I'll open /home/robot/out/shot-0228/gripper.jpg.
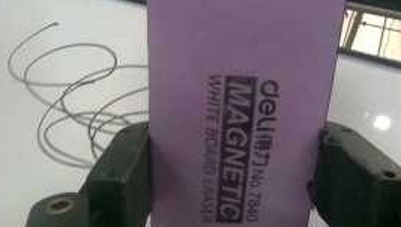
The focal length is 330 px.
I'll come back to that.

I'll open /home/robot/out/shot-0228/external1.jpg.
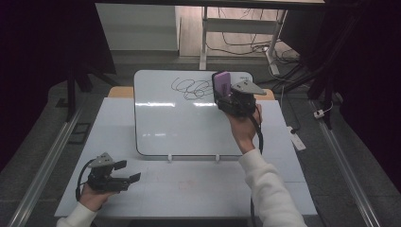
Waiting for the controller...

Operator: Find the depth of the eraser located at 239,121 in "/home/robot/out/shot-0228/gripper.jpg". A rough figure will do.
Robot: 87 millimetres
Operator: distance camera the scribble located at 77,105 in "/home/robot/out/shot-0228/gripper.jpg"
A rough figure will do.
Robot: 182 millimetres
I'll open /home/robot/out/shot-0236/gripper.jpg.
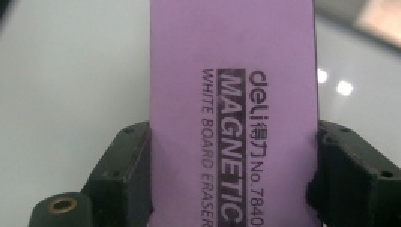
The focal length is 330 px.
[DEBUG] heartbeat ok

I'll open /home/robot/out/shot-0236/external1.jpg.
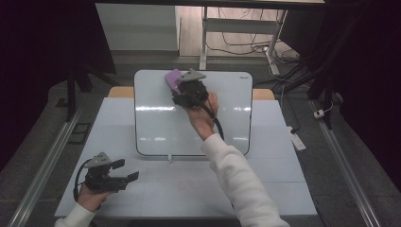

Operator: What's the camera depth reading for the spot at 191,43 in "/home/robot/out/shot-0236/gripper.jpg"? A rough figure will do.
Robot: 92 millimetres
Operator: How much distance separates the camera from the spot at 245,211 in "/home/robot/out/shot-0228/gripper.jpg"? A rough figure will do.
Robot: 93 millimetres
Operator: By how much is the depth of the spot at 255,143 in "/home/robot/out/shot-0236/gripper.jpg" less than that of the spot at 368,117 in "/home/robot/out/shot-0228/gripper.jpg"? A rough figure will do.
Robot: 47 millimetres
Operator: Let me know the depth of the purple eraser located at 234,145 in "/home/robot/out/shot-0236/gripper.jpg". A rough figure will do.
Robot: 89 millimetres
